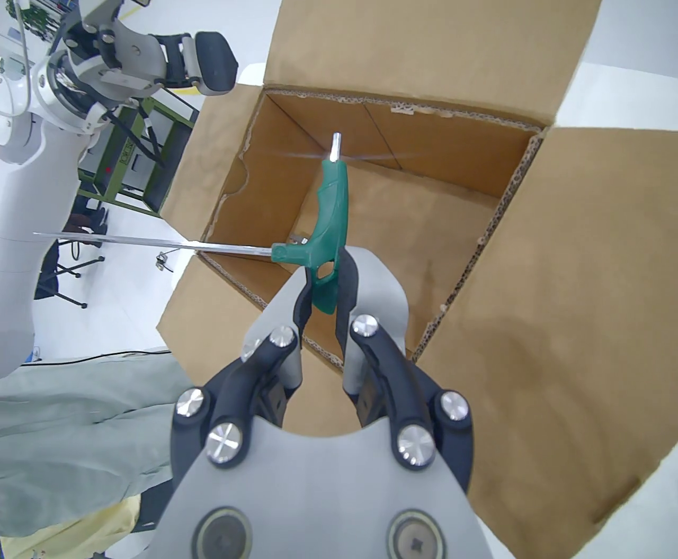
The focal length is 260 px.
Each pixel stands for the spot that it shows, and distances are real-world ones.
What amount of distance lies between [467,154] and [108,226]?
309.5cm

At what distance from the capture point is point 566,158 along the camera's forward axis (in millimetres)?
144

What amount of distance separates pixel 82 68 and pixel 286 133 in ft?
0.740

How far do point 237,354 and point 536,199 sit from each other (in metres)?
0.294

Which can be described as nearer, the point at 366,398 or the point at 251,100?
the point at 366,398

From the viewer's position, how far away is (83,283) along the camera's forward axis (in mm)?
2423

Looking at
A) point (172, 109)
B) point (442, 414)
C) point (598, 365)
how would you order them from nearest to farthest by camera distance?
point (442, 414) → point (598, 365) → point (172, 109)

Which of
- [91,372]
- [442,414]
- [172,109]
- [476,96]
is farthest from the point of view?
[172,109]

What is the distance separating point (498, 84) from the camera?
6.43 inches

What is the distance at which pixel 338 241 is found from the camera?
12.6 cm

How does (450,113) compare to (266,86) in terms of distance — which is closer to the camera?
(450,113)

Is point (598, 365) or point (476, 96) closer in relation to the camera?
point (598, 365)

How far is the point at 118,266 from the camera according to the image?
6.821 feet

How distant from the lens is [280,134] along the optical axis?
352 millimetres

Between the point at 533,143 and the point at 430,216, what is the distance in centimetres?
17.5

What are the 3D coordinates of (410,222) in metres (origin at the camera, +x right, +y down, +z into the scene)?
(0.112, -0.065, 0.350)

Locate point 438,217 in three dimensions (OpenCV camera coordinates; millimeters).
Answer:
(144, -68, 331)

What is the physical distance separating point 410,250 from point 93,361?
760 millimetres

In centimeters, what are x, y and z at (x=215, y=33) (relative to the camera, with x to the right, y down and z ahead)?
(-11.6, -24.0, 24.1)

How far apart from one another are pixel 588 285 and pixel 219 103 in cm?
43.9

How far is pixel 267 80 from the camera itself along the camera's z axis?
0.961ft

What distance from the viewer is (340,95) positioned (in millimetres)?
243

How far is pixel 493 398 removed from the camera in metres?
0.156
